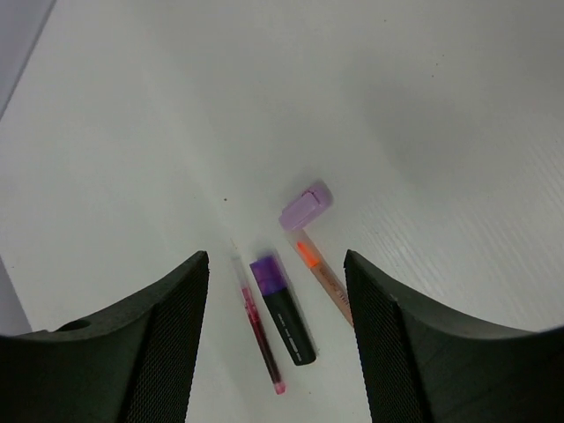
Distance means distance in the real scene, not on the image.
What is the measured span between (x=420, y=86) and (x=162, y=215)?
29.7 cm

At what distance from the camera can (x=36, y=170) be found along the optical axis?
53.2 centimetres

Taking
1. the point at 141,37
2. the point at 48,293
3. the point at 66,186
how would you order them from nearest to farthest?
1. the point at 141,37
2. the point at 66,186
3. the point at 48,293

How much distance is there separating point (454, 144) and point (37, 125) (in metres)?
0.565

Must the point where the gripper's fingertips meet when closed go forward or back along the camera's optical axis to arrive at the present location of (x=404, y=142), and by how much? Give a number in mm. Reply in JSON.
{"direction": "forward", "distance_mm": 104}

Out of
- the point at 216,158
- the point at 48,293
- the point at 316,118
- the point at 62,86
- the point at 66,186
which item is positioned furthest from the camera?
the point at 48,293

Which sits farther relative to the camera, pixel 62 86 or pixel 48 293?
pixel 48 293

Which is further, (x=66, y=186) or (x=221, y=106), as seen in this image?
(x=66, y=186)

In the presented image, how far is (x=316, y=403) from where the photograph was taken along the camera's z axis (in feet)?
1.073

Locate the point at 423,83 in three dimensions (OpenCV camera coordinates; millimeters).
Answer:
(101, -91, 241)

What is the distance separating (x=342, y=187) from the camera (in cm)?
28.3

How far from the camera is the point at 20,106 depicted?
528mm

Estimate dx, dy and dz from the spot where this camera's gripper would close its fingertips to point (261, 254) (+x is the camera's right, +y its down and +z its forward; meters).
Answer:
(-0.017, 0.020, 0.185)

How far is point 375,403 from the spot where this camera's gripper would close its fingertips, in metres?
0.066

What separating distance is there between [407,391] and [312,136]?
0.236 m

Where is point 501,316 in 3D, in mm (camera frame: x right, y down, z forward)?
(154, 73, 237)

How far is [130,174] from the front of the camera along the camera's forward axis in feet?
1.364

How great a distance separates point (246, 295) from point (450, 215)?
203 millimetres

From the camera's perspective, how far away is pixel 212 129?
34.3 cm

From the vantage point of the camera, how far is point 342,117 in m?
0.274

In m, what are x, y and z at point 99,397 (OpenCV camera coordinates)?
(-0.033, 0.034, 0.063)

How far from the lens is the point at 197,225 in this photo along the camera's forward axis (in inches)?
14.62

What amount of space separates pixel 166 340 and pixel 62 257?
53.2 centimetres

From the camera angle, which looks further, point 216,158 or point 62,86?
point 62,86

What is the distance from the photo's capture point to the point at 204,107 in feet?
1.127

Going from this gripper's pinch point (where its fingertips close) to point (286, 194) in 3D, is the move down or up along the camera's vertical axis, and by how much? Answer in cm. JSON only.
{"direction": "up", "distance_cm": 3.7}
